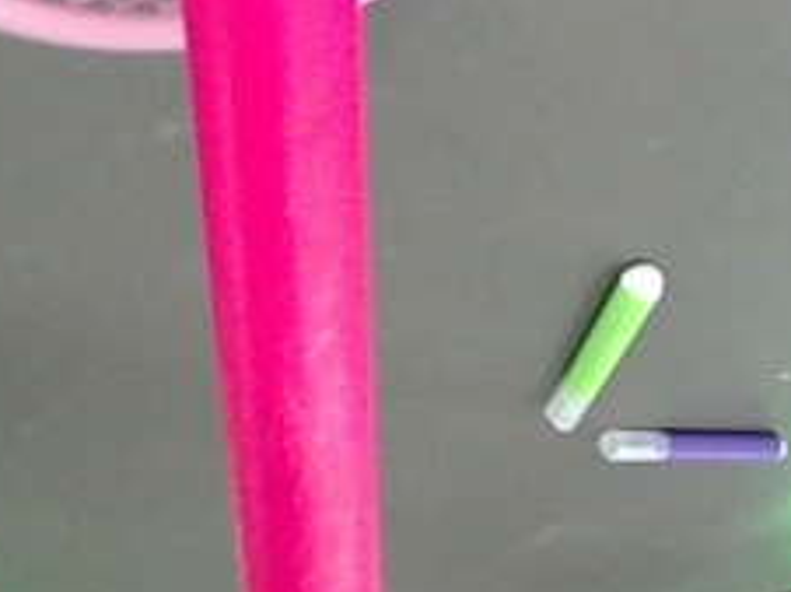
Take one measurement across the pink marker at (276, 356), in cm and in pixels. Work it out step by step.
True size: about 1.4 cm
Edges: (217, 359), (374, 353)
Apparent size = sqrt((374 - 217)^2 + (359 - 353)^2) = 157 px
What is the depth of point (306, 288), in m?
0.112
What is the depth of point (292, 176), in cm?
10.7
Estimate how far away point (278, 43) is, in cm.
10.1
